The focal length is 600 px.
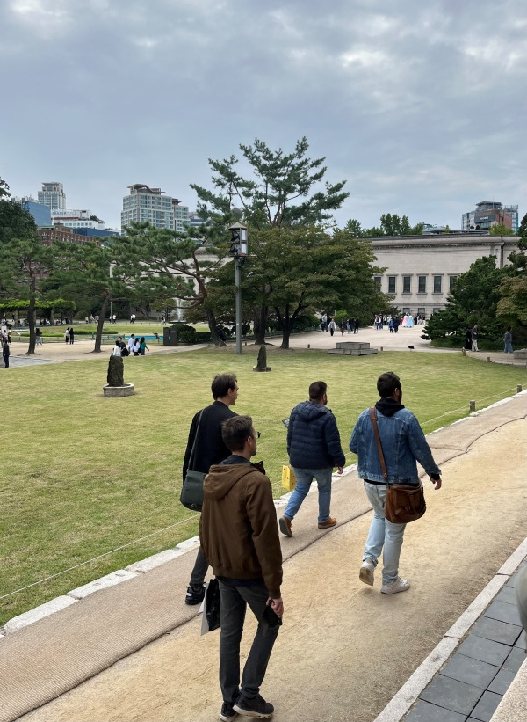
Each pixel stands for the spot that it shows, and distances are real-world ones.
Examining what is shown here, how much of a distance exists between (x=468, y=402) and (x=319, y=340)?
2788 cm

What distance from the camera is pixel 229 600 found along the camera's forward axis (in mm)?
3855

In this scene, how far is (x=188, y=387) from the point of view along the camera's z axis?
2128cm

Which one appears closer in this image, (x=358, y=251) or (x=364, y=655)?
(x=364, y=655)

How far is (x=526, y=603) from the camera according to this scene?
228 cm

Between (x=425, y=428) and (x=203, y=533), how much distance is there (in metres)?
10.7

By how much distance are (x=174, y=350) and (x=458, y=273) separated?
4581 cm

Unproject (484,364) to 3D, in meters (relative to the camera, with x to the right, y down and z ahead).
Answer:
(10.74, 0.17, 29.33)

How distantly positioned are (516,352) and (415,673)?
3109cm

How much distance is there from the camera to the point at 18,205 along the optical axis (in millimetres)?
64688

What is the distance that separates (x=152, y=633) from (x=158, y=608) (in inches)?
16.4

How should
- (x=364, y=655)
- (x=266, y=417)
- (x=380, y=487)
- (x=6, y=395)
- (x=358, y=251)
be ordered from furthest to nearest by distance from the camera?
(x=358, y=251)
(x=6, y=395)
(x=266, y=417)
(x=380, y=487)
(x=364, y=655)

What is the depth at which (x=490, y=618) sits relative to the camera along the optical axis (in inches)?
192

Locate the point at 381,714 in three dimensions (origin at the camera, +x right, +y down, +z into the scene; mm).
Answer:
(736, 2201, 3762)

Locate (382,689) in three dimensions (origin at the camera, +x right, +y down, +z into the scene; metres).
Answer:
(0.82, 2.26, 4.15)

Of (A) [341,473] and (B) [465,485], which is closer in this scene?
(A) [341,473]

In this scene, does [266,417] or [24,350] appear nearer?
[266,417]

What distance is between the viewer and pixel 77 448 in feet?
39.7

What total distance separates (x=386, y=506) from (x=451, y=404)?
43.5 feet

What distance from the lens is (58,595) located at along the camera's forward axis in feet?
19.1

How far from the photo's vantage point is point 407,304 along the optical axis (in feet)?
252

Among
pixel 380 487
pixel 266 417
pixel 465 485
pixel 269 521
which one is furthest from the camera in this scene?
pixel 266 417

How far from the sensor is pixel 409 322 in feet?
200
